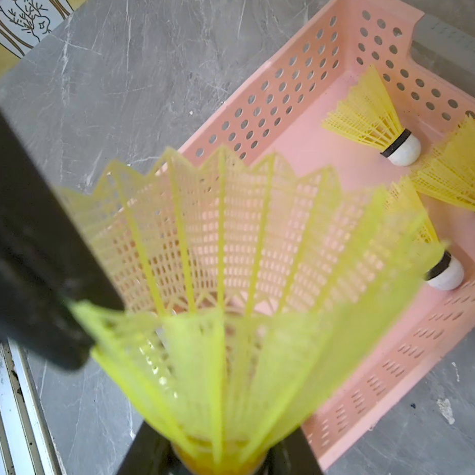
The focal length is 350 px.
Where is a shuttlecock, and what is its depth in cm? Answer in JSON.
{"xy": [364, 118], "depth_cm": 27.8}
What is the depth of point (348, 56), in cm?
31.8
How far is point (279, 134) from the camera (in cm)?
34.1
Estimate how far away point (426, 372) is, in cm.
18.7
